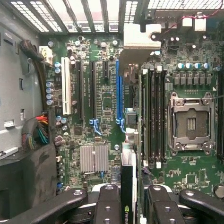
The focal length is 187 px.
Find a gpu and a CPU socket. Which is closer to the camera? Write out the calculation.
Gpu: at (127, 185), depth ≈ 12.2 cm
CPU socket: at (192, 123), depth ≈ 29.9 cm
Compare the depths: 12.2 < 29.9
Answer: gpu
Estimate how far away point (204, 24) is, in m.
0.26
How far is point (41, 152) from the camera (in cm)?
22.8
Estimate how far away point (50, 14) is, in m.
0.22
